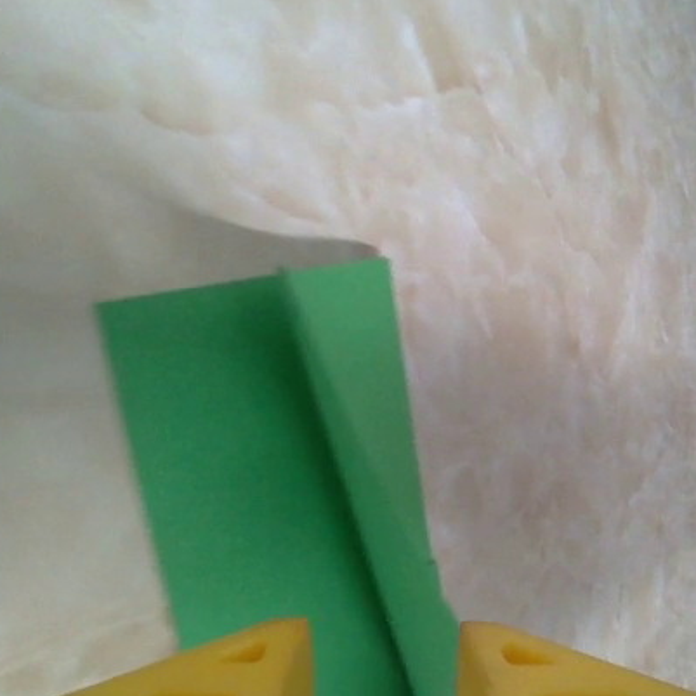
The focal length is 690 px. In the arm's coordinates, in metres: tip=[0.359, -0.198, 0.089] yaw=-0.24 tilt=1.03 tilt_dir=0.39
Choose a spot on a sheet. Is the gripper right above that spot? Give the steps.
Sheet: pixel (252, 486)
Spot straight below the gripper: (90, 587)
Error right in the picture ~ 0.042 m
Error up in the picture ~ 0.019 m
Picture right, in the arm's axes = (cos(yaw), sin(yaw)) = (cos(-0.24), sin(-0.24)) = (0.971, -0.238)
Picture up, in the arm's axes = (-sin(yaw), cos(yaw)) = (0.238, 0.971)
Move = error right * picture right + error up * picture up = 0.042 * (0.971, -0.238) + 0.019 * (0.238, 0.971) = (0.045, 0.008) m
New position = tip + move = (0.359, -0.198) + (0.045, 0.008) = (0.404, -0.190) m
Length of the move = sqrt(0.045**2 + 0.008**2) = 0.046 m
Lined up (within 0.02 m)? 0.046 >= 0.02, so no
